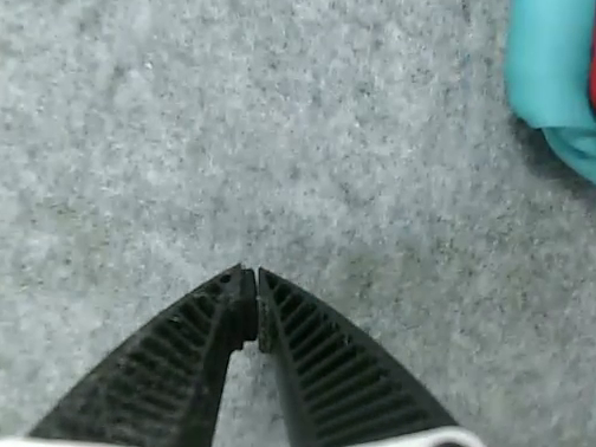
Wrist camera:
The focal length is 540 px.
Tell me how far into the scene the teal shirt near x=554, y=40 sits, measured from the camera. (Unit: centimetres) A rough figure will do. 13 cm
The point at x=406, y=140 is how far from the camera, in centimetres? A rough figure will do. 14 cm
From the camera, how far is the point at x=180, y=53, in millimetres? 137 mm
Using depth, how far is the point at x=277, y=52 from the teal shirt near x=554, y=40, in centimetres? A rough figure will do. 7 cm
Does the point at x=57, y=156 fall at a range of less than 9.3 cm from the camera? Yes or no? No
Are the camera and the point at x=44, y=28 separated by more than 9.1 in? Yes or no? No
